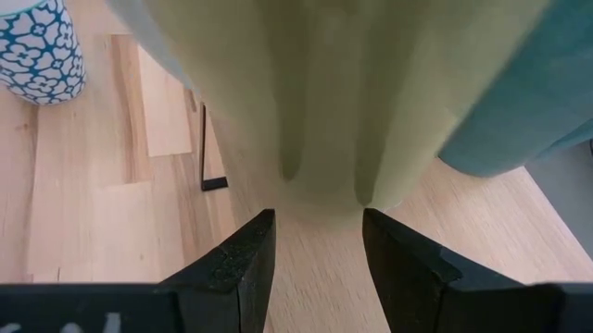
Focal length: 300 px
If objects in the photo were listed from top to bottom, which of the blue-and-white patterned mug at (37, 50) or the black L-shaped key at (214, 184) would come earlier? the blue-and-white patterned mug
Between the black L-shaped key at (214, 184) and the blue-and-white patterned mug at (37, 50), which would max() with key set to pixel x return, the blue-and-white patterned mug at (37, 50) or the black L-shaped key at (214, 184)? the black L-shaped key
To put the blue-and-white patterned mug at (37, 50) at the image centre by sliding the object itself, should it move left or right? right
